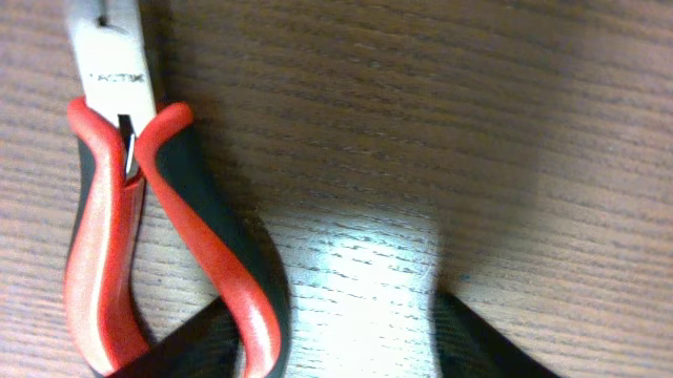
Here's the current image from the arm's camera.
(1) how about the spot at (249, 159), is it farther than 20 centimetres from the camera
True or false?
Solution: false
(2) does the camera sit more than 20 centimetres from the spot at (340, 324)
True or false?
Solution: false
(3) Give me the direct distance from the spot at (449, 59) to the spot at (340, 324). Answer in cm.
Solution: 7.5 centimetres
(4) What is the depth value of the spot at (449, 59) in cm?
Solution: 6.9 centimetres
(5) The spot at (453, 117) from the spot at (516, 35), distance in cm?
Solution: 1.9 centimetres
